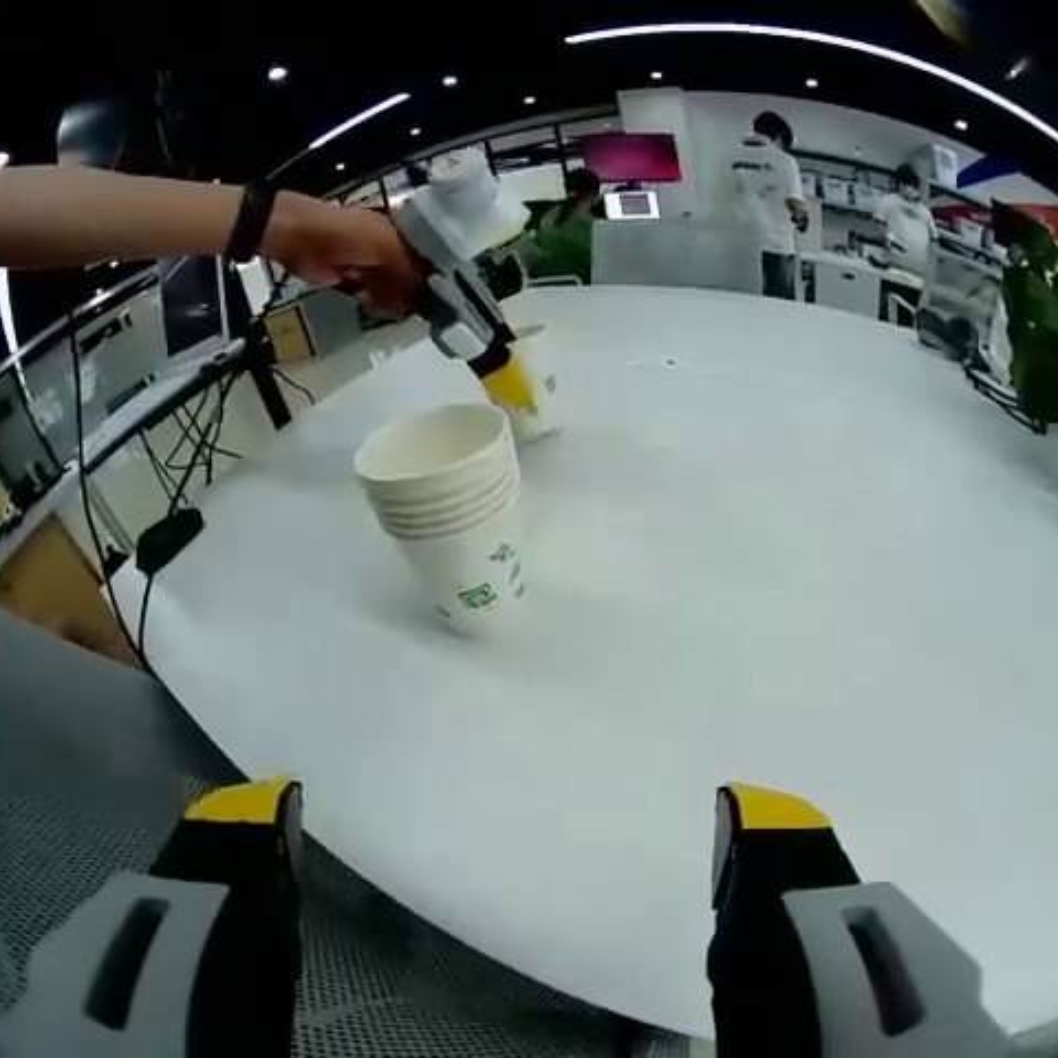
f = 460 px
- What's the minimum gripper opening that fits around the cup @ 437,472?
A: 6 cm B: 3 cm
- A
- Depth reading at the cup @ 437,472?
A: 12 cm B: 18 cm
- B
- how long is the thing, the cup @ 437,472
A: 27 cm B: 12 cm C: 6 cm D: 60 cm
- B
